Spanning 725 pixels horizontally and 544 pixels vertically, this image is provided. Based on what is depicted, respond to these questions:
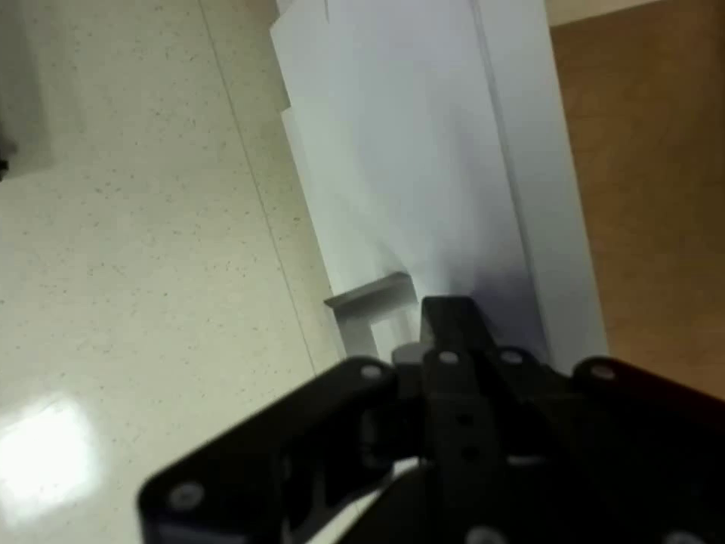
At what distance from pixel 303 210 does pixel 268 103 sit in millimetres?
186

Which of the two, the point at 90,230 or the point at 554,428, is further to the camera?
the point at 90,230

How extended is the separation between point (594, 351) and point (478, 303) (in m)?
0.04

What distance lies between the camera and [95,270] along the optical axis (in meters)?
0.81

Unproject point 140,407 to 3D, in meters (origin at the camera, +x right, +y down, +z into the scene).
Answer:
(-0.350, 0.213, 0.860)

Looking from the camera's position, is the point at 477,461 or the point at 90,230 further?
the point at 90,230

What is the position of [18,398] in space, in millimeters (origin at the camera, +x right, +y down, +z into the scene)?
(-501, 185, 791)

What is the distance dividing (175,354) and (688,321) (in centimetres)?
72.7

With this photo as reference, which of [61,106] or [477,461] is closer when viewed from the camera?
[477,461]

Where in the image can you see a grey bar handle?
(370, 301)

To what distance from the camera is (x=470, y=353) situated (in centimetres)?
13.4

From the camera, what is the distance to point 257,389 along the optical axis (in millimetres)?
970

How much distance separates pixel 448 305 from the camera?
16.0 centimetres

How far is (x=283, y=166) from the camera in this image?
3.063 feet

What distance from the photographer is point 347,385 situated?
0.11m

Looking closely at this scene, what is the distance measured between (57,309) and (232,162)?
352mm

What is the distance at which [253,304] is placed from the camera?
0.96m

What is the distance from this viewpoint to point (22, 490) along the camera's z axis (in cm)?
80.9
